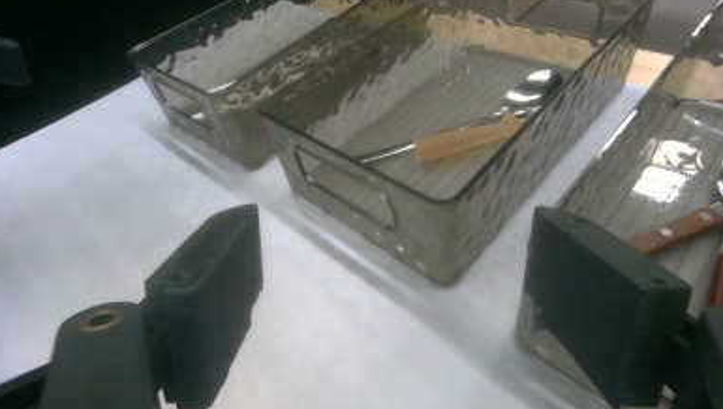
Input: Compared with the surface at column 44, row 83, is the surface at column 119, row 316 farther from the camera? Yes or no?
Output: no
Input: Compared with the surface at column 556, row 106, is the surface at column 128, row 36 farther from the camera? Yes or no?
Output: yes
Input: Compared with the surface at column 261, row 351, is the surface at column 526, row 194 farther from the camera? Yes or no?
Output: yes
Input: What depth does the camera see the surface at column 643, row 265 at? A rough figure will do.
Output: I'd estimate 7 centimeters.
